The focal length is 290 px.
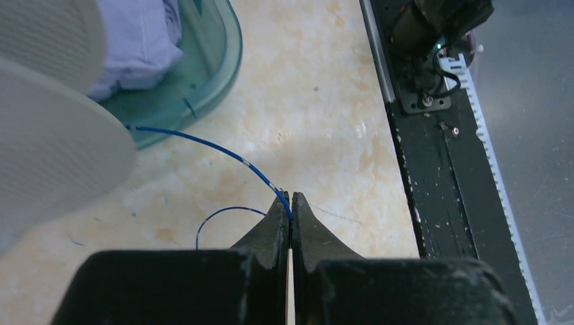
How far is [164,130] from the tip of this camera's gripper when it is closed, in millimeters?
156

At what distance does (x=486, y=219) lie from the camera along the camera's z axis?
0.357 metres

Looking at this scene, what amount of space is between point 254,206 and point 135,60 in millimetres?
185

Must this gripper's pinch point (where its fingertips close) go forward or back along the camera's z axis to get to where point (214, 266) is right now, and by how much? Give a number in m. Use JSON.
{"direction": "back", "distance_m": 0.116}

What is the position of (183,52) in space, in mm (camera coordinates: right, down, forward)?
(-125, -126, 334)

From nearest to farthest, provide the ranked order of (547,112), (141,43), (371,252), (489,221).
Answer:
(141,43) → (371,252) → (489,221) → (547,112)

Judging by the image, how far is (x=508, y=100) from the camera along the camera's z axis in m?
0.400

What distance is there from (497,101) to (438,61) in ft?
0.330

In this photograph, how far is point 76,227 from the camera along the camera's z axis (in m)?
0.291

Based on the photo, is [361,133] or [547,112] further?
[547,112]

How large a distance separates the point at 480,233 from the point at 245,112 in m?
0.319

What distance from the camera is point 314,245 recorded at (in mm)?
84

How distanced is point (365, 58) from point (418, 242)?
24.1cm

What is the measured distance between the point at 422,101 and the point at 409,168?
0.089m

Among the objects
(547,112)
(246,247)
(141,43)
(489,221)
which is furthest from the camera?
(547,112)

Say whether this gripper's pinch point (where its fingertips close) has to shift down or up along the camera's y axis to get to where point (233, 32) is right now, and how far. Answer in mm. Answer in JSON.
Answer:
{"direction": "up", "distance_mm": 141}

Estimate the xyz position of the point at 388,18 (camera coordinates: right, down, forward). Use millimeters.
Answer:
(131, -194, 392)

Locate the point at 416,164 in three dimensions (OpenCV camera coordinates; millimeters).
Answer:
(155, 3, 362)

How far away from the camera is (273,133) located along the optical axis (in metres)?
0.344

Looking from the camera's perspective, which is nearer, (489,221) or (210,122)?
(210,122)

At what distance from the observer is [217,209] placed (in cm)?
31.6

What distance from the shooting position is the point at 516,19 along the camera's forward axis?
434 mm

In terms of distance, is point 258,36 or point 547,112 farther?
point 547,112

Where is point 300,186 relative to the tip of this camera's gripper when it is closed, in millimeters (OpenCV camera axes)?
(10, 8, 187)

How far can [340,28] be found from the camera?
38.8 centimetres

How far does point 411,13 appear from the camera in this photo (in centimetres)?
33.0

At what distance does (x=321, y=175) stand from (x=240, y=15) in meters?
0.226
